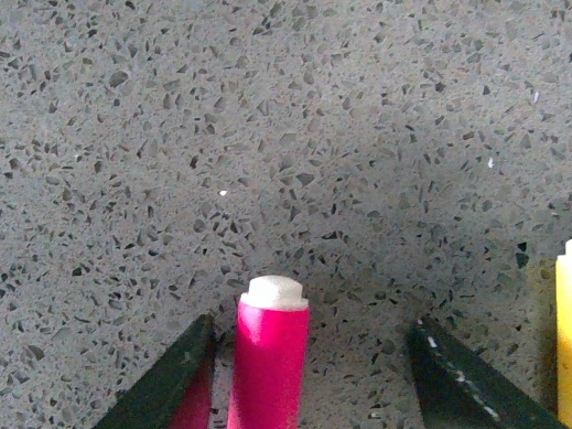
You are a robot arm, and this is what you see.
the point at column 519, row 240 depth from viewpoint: 100 mm
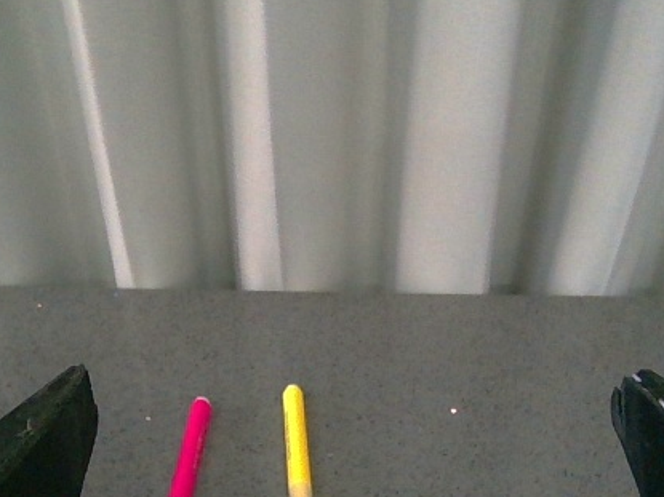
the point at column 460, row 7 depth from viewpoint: 519 mm
